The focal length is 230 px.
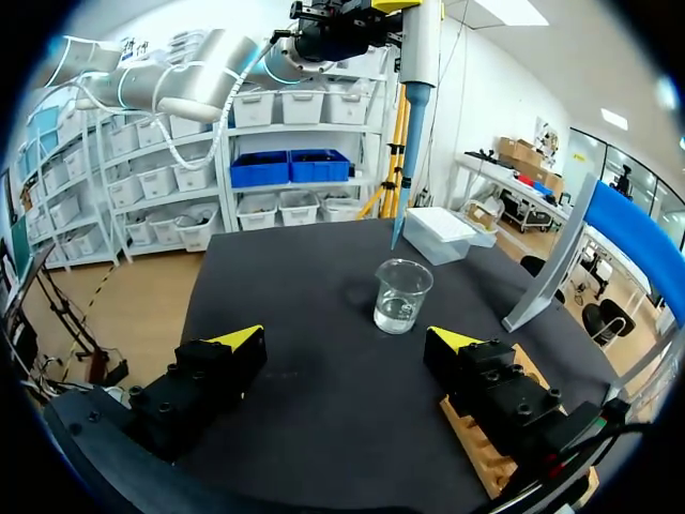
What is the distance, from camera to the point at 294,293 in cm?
33.4

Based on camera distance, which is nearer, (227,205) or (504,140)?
(227,205)

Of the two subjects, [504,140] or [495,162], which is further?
[504,140]

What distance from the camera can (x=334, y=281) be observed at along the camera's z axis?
0.367 metres

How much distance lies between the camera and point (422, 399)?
0.663 ft

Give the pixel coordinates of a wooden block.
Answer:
(482, 455)

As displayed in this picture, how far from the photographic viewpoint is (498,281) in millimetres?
382

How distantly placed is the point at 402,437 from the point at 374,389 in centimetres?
6.8

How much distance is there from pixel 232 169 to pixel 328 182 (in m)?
0.690

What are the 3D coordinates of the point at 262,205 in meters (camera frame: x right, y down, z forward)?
(-0.722, -0.384, 1.819)

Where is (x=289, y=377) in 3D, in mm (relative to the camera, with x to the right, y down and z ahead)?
(-65, 144, 220)

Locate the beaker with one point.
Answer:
[404, 297]

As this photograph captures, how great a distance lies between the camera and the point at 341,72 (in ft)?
3.901

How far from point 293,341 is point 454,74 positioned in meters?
2.929

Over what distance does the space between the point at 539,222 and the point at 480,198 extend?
1.087 meters

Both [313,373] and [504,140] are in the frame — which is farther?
[504,140]

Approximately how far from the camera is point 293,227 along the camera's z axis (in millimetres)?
505

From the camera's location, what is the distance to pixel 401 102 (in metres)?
1.272

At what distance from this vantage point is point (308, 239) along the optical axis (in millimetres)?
469
